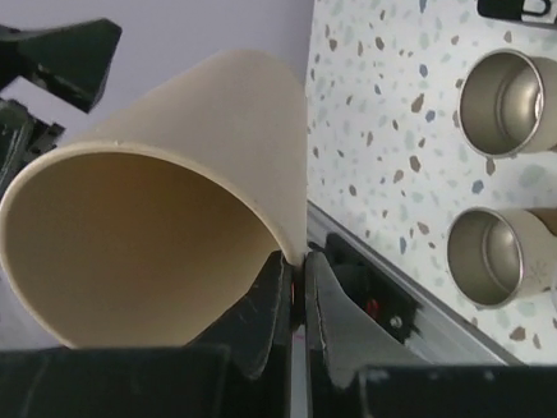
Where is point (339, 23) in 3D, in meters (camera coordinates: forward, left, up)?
(0.687, -0.084, 0.257)

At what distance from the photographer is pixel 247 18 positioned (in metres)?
0.753

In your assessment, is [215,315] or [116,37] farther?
[116,37]

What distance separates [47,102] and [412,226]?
1.674ft

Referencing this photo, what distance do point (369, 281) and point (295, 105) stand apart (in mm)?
471

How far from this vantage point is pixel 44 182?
0.139 m

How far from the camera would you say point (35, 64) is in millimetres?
324

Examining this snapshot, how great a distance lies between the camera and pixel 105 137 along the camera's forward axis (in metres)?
0.117

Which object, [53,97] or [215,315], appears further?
[53,97]

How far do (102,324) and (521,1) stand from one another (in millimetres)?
386

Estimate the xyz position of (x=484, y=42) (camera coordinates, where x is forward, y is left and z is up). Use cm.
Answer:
(45.8, -19.4, 15.6)

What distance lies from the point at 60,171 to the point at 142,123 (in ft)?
0.119

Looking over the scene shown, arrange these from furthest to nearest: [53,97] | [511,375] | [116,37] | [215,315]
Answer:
[53,97], [116,37], [215,315], [511,375]

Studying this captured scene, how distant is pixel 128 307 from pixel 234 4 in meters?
0.659

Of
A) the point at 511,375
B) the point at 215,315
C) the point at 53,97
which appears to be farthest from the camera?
the point at 53,97

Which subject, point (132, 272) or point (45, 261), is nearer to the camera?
point (45, 261)

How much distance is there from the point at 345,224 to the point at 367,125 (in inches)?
5.74

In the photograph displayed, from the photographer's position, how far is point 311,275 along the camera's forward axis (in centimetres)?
11.6

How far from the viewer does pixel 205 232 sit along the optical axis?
20.4 cm

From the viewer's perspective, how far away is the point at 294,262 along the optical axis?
12.5cm

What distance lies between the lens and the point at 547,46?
0.399 m

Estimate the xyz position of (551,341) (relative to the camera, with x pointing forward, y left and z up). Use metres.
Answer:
(0.416, -0.232, -0.113)

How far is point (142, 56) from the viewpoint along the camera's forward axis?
0.717 metres
